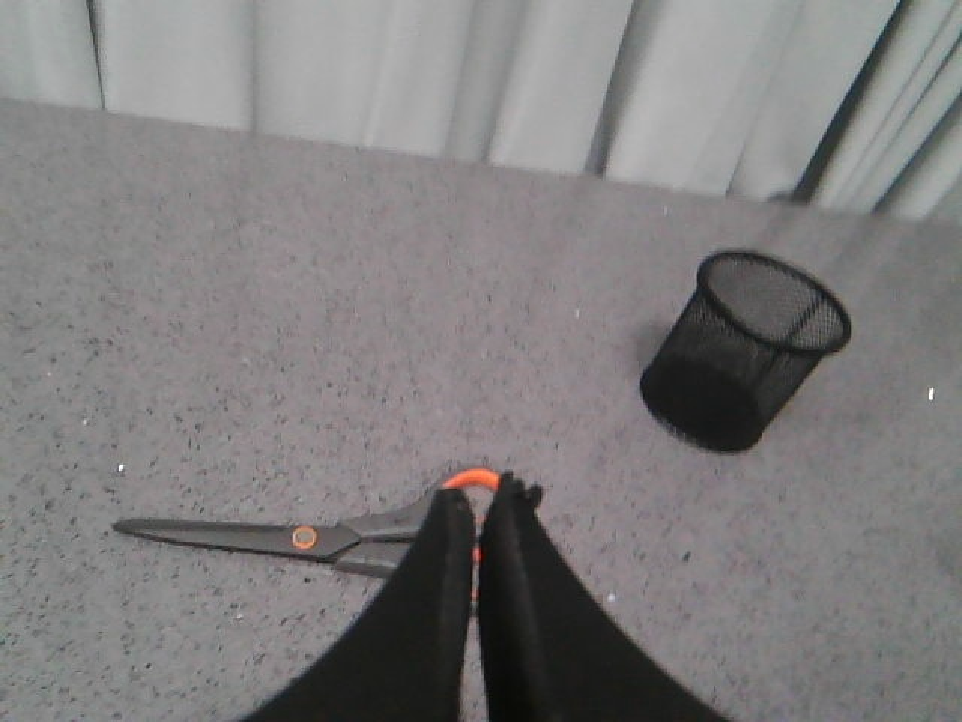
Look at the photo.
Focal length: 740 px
Aiming the tool tip at the scissors without moving forward requires 0.05 m to the left and 0.15 m down.
Along the tool axis, the scissors sits beyond the tool tip by 0.20 m.
